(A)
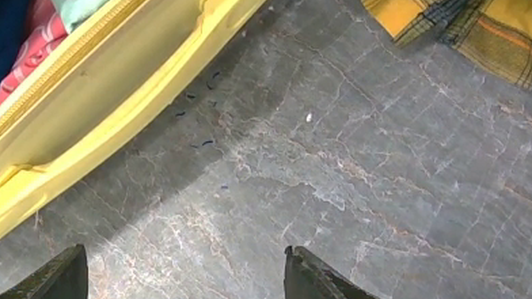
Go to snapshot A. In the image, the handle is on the left.
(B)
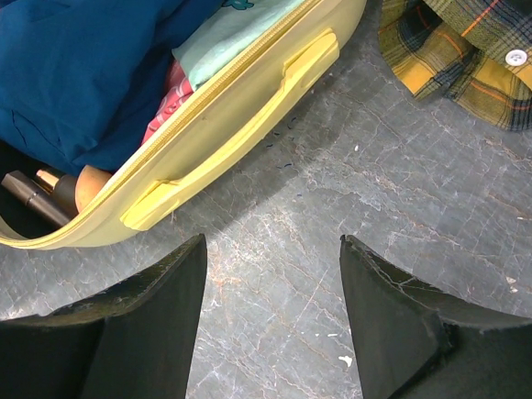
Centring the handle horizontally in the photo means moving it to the right.
